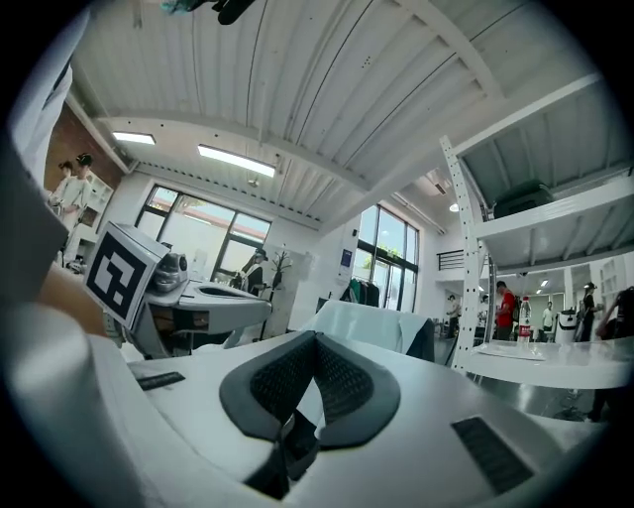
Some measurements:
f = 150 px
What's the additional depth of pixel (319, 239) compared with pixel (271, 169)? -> 2.02 m
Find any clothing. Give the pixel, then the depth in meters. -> (371, 322), 0.28 m
